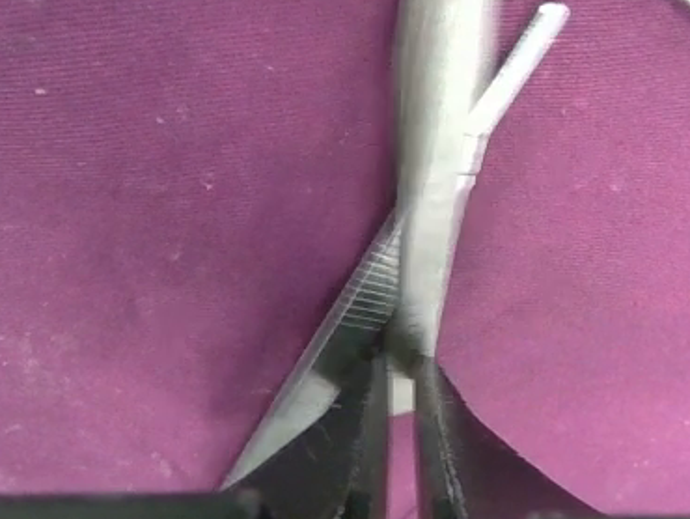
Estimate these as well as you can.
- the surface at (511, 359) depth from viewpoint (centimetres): 15.3
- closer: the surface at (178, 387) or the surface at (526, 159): surface at (526, 159)
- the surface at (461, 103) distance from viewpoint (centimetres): 11.5
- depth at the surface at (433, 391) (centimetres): 11.8
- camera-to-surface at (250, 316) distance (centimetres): 13.8
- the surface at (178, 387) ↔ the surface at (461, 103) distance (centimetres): 7.8
